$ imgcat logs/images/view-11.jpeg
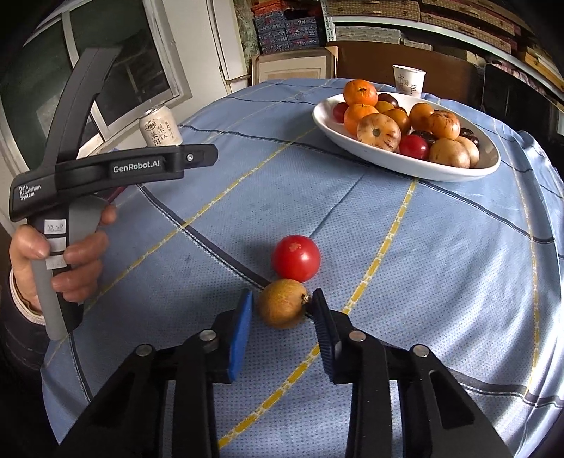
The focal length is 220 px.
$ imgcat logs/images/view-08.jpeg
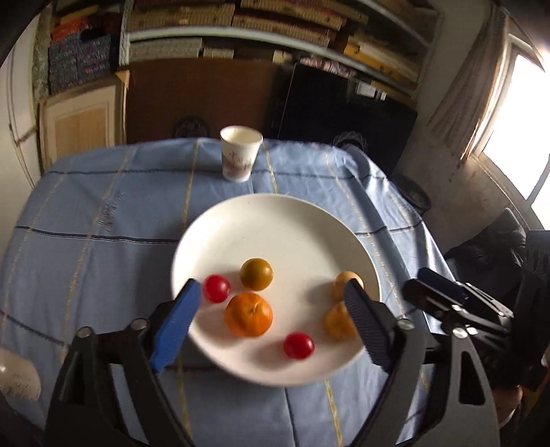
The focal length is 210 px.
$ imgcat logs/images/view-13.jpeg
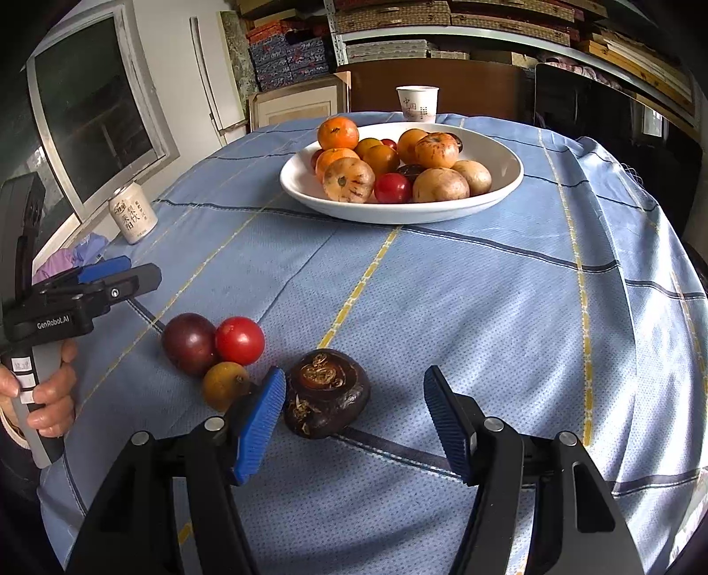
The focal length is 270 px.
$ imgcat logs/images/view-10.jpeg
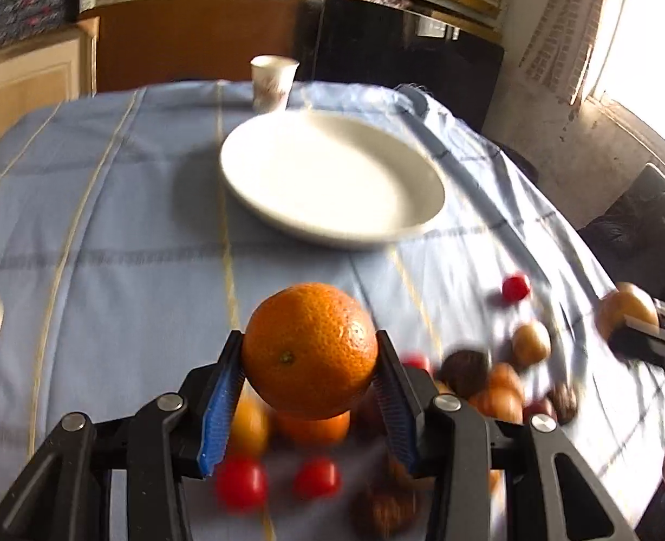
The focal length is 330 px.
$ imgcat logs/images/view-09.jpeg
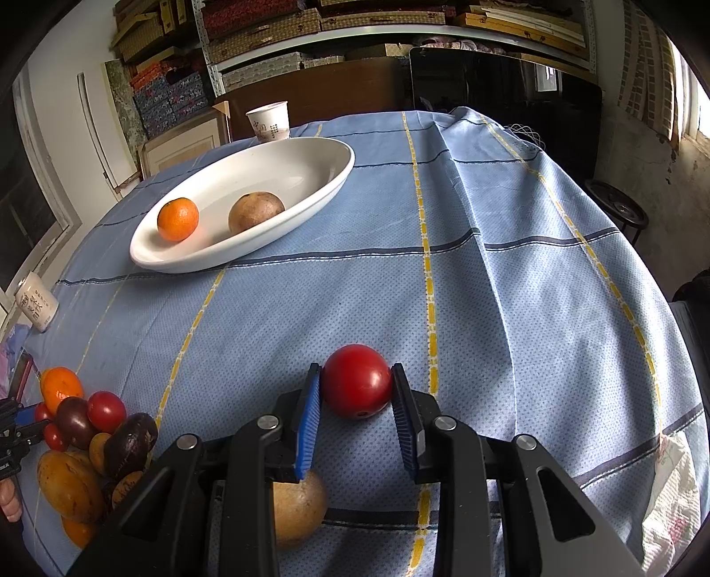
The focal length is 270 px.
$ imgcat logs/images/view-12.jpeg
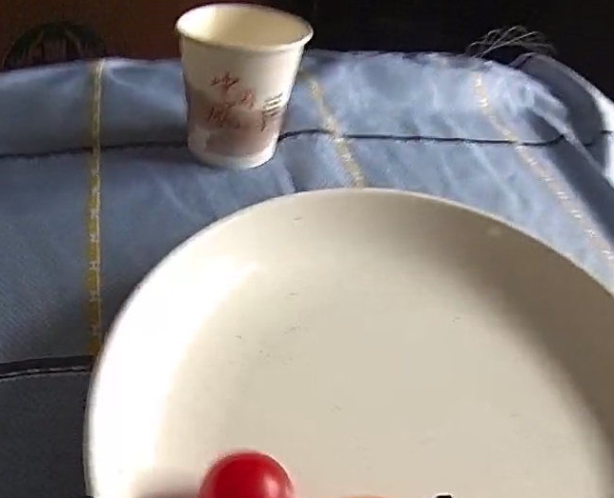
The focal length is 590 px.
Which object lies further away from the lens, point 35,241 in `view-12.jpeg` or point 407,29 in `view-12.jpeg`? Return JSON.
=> {"value": "point 407,29 in `view-12.jpeg`"}
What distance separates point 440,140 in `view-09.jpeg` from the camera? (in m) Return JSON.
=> {"value_m": 0.304}
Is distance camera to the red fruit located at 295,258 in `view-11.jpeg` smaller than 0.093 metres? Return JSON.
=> {"value": false}
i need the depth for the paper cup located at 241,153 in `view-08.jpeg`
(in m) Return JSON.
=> {"value_m": 0.329}
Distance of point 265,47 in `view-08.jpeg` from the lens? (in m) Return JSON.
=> {"value_m": 0.859}
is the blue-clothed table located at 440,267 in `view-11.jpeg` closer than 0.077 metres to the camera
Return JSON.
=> {"value": false}
